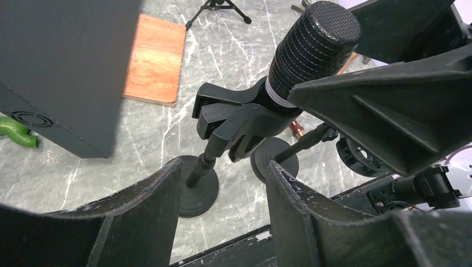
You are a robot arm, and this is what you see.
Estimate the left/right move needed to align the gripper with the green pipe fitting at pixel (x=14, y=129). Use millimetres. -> 320 millimetres to the left, more or less.
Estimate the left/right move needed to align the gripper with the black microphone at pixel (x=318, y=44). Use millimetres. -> 53 millimetres to the right, more or less.
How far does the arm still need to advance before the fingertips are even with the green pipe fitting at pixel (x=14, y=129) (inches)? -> Roughly 5.6 inches ahead of the tips.
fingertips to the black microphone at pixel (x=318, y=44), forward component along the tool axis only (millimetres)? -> Still 45 millimetres.
